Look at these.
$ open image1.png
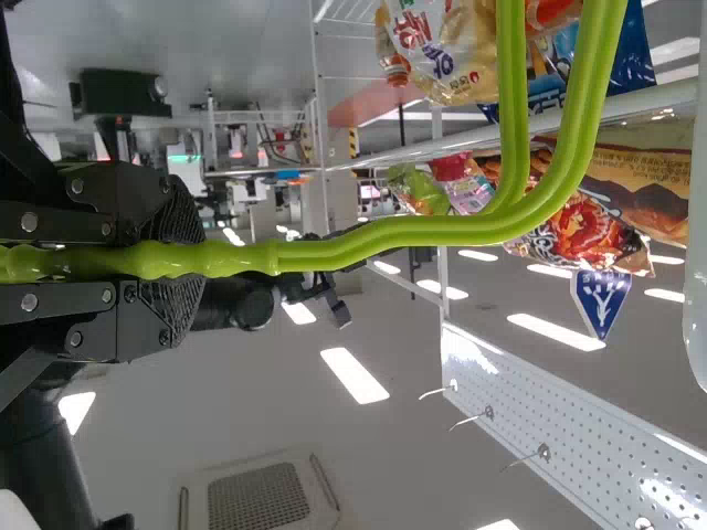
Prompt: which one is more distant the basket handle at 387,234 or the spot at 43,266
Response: the basket handle at 387,234

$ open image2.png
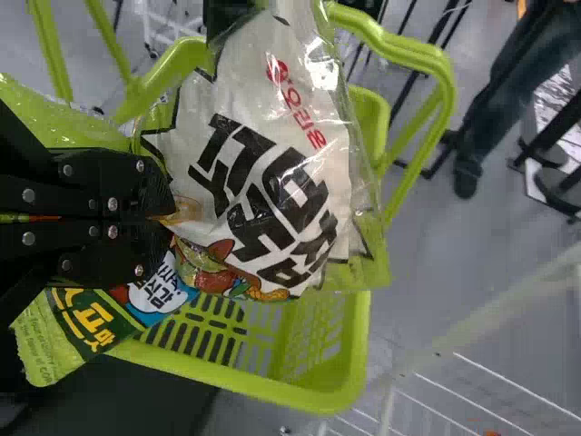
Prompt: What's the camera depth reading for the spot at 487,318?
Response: 0.313 meters

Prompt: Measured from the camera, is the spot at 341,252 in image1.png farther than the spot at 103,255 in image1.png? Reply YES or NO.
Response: YES

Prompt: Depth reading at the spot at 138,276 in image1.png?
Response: 0.132 meters

